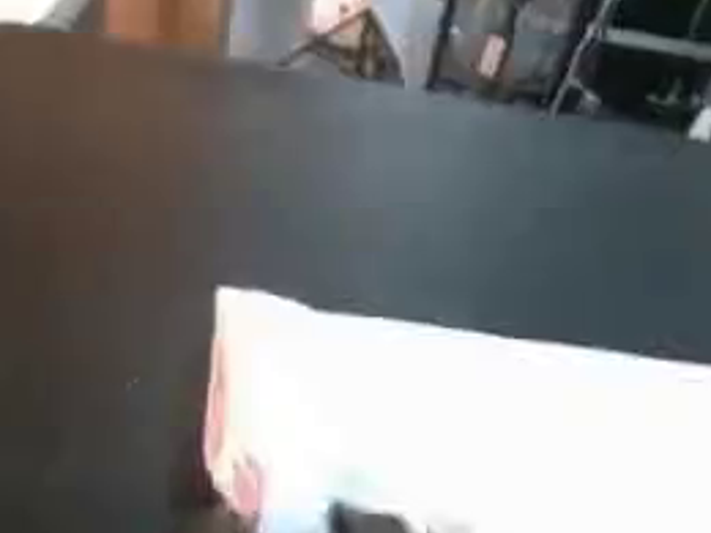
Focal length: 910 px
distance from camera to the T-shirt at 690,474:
29 centimeters
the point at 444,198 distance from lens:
48 centimeters
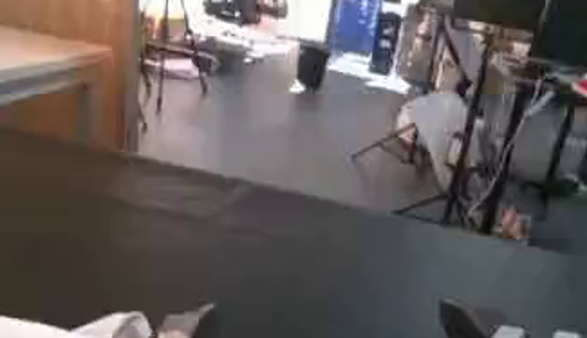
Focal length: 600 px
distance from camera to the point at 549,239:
278 centimeters
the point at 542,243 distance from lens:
271 centimeters
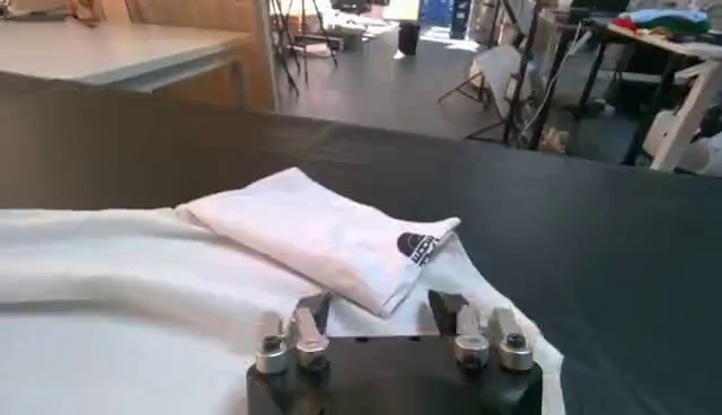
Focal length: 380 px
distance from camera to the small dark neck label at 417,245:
25 centimeters
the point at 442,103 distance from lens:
322 centimeters
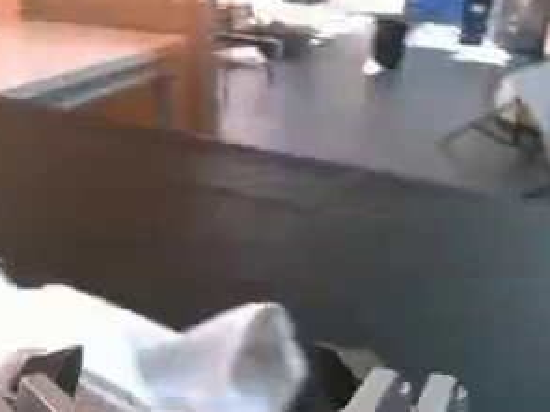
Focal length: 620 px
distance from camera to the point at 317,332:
36 centimeters
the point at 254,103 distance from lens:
398 centimeters
